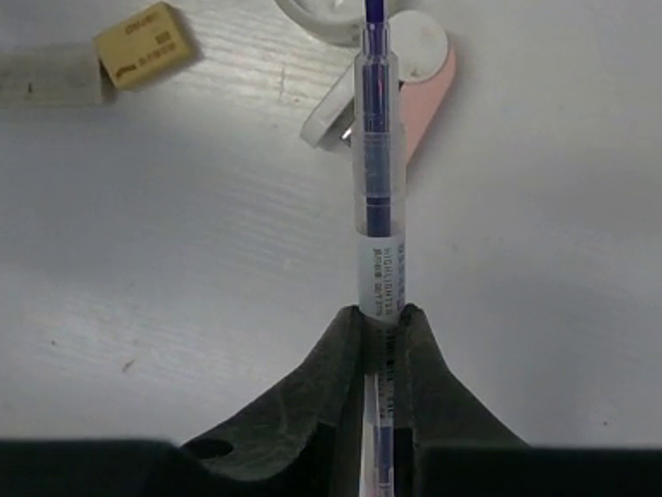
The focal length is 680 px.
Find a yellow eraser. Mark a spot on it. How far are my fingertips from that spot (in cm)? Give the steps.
Where the fingertips would meet: at (382, 325), depth ≈ 14.9 cm
Yellow eraser: at (143, 47), depth ≈ 25.9 cm
Forward = object depth − fingertip depth = 25.9 − 14.9 = 11.0 cm
Right of the fingertips ≈ -9.6 cm
Down from the fingertips ≈ -9.3 cm
Straight-line distance = √(forward² + right² + down²) = √(11.0² + (-9.6)² + (-9.3)²) = 17.3 cm
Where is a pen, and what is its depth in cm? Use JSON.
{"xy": [380, 133], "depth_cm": 12.5}
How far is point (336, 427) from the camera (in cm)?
8.4
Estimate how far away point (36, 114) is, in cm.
27.4
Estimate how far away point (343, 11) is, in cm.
26.7
